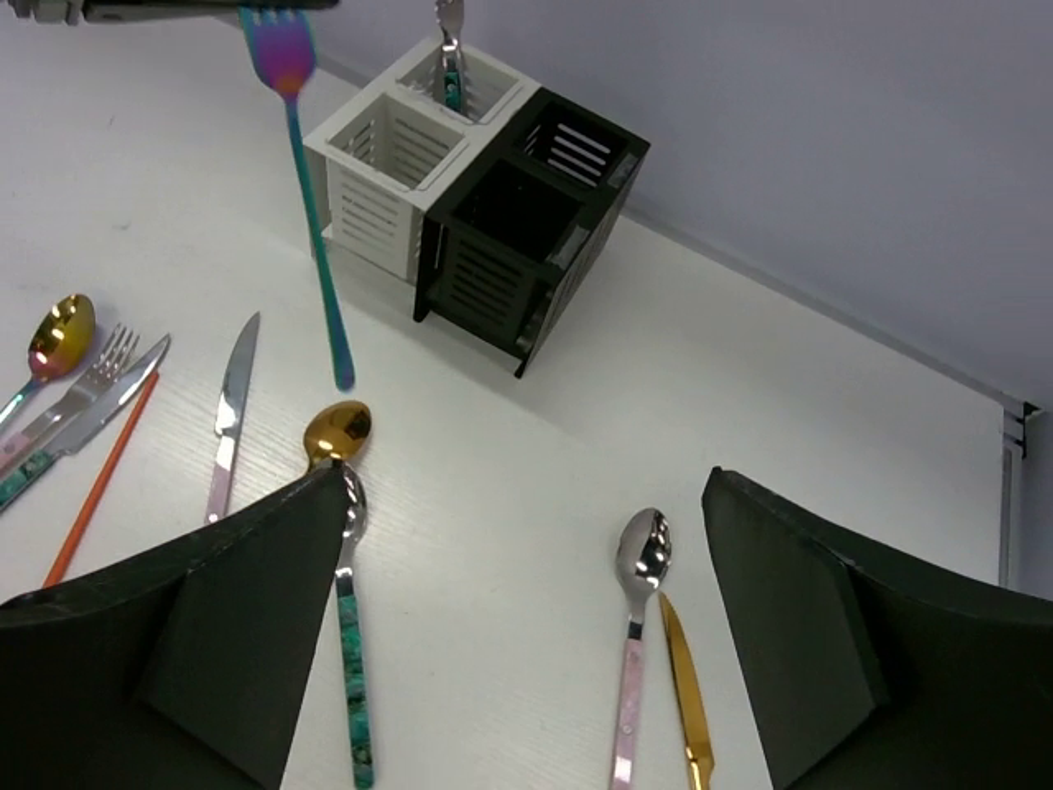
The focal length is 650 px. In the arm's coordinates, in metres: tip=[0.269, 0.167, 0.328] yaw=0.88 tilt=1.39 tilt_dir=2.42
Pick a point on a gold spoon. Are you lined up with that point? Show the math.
Gold spoon: pixel (338, 432)
Going straight down, the gripper lands at: (432, 672)
Error right in the image ~ -0.083 m
Error up in the image ~ 0.163 m
Image right, in the arm's axes = (cos(yaw), sin(yaw)) = (cos(0.88), sin(0.88)) = (0.637, 0.771)
Image up, in the arm's axes = (-sin(yaw), cos(yaw)) = (-0.771, 0.637)
Move = error right * image right + error up * image up = -0.083 * (0.637, 0.771) + 0.163 * (-0.771, 0.637) = (-0.179, 0.040) m
Goal = tip + move = (0.269, 0.167) + (-0.179, 0.040) = (0.090, 0.207) m
Distance to move = sqrt((-0.179)**2 + 0.040**2) = 0.183 m
Lined up (within 0.02 m)? 0.183 >= 0.02, so no
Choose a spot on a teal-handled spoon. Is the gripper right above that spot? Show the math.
Teal-handled spoon: pixel (275, 33)
Going straight down, the gripper lands at: (432, 672)
Error right in the image ~ -0.090 m
Error up in the image ~ 0.176 m
Image right, in the arm's axes = (cos(yaw), sin(yaw)) = (cos(0.88), sin(0.88)) = (0.637, 0.771)
Image up, in the arm's axes = (-sin(yaw), cos(yaw)) = (-0.771, 0.637)
Move = error right * image right + error up * image up = -0.090 * (0.637, 0.771) + 0.176 * (-0.771, 0.637) = (-0.193, 0.043) m
Goal = tip + move = (0.269, 0.167) + (-0.193, 0.043) = (0.076, 0.210) m
Distance to move = sqrt((-0.193)**2 + 0.043**2) = 0.198 m
Lined up (within 0.02 m)? 0.198 >= 0.02, so no
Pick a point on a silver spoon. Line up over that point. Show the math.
Silver spoon: pixel (645, 550)
Going straight down, the gripper lands at: (432, 672)
Error right in the image ~ 0.149 m
Error up in the image ~ 0.084 m
Image right, in the arm's axes = (cos(yaw), sin(yaw)) = (cos(0.88), sin(0.88)) = (0.637, 0.771)
Image up, in the arm's axes = (-sin(yaw), cos(yaw)) = (-0.771, 0.637)
Move = error right * image right + error up * image up = 0.149 * (0.637, 0.771) + 0.084 * (-0.771, 0.637) = (0.030, 0.168) m
Goal = tip + move = (0.269, 0.167) + (0.030, 0.168) = (0.299, 0.335) m
Distance to move = sqrt(0.030**2 + 0.168**2) = 0.171 m
Already lined up (within 0.02 m)? 0.171 >= 0.02, so no
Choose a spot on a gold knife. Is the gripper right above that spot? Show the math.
Gold knife: pixel (693, 715)
Going straight down, the gripper lands at: (432, 672)
Error right in the image ~ 0.180 m
Error up in the image ~ -0.024 m
Image right, in the arm's axes = (cos(yaw), sin(yaw)) = (cos(0.88), sin(0.88)) = (0.637, 0.771)
Image up, in the arm's axes = (-sin(yaw), cos(yaw)) = (-0.771, 0.637)
Move = error right * image right + error up * image up = 0.180 * (0.637, 0.771) + (-0.024) * (-0.771, 0.637) = (0.133, 0.123) m
Goal = tip + move = (0.269, 0.167) + (0.133, 0.123) = (0.402, 0.290) m
Distance to move = sqrt(0.133**2 + 0.123**2) = 0.181 m
Lined up (within 0.02 m)? 0.181 >= 0.02, so no
